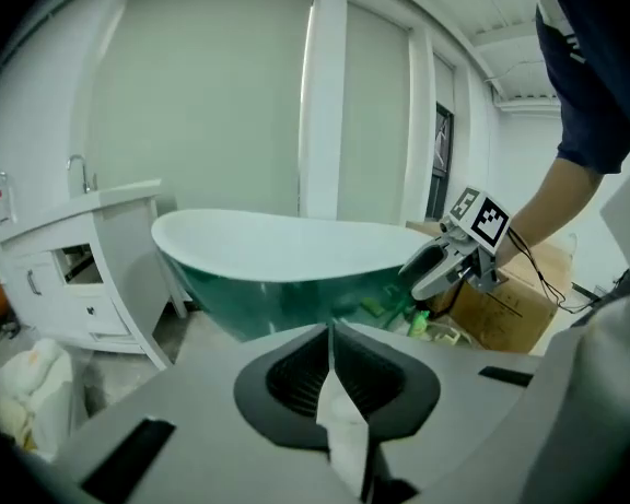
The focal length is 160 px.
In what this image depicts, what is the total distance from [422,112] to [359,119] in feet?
1.999

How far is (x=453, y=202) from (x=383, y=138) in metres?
1.277

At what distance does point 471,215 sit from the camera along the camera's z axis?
0.162 meters

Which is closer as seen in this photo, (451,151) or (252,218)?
(252,218)

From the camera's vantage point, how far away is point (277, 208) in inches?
41.29

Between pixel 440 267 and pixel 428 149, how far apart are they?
4.536 feet

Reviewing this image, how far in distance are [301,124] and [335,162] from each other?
331 mm

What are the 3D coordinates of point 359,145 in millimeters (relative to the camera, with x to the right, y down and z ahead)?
(315, -775, 1043)

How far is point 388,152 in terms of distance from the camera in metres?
1.130

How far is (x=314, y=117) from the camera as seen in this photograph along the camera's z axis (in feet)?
2.505

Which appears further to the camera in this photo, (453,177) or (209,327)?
(453,177)

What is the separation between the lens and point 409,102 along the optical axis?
0.983 meters

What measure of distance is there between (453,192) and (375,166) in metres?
1.242

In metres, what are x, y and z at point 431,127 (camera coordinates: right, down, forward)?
(0.936, -1.018, 0.950)

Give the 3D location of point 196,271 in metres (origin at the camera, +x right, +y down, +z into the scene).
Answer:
(-0.220, 0.038, 0.274)

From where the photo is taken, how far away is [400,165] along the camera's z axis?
121.0cm

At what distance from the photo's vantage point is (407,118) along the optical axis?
1.045 m

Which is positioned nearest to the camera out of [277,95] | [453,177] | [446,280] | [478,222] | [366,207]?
[478,222]

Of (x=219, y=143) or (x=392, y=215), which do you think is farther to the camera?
(x=392, y=215)

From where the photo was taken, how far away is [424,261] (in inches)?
10.95

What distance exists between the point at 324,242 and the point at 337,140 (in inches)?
24.26

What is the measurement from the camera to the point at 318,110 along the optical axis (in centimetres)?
75.3

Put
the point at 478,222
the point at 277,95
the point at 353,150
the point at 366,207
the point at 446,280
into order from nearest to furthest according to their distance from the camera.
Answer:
the point at 478,222
the point at 446,280
the point at 277,95
the point at 353,150
the point at 366,207
